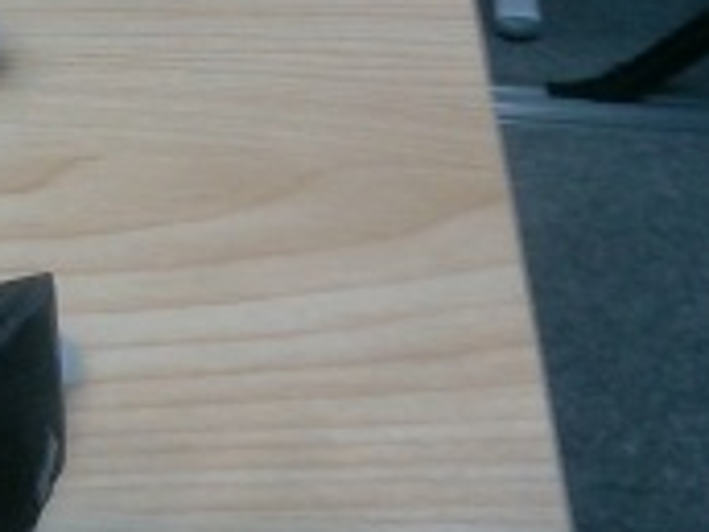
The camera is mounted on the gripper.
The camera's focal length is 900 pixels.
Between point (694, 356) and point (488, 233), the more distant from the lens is point (694, 356).
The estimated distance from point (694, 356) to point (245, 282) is 89.1 cm.
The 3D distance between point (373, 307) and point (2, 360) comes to 9.2 cm.
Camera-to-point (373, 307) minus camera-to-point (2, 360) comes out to 8.5 cm.
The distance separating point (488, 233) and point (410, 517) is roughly 6.7 cm.
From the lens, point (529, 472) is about 14.0 cm away.
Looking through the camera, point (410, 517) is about 13.3 cm away.
